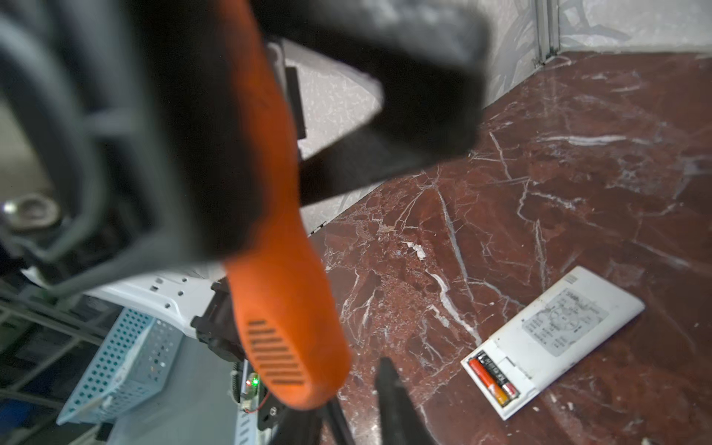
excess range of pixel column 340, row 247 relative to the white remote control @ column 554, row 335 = 28 cm
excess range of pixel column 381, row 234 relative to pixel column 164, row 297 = 16 cm
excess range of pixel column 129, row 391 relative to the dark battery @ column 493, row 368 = 29 cm
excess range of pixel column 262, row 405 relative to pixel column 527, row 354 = 13 cm
